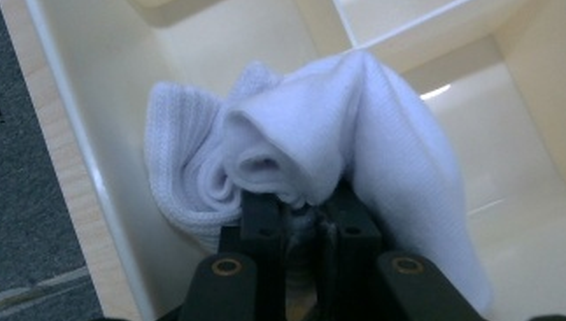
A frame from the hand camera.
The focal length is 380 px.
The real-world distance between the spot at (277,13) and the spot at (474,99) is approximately 8 cm.
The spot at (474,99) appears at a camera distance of 14 cm.
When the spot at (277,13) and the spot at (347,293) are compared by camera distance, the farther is the spot at (277,13).
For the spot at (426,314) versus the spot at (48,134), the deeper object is the spot at (48,134).
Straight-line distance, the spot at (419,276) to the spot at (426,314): 1 cm.
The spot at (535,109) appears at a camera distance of 13 cm.
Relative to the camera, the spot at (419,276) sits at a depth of 7 cm.
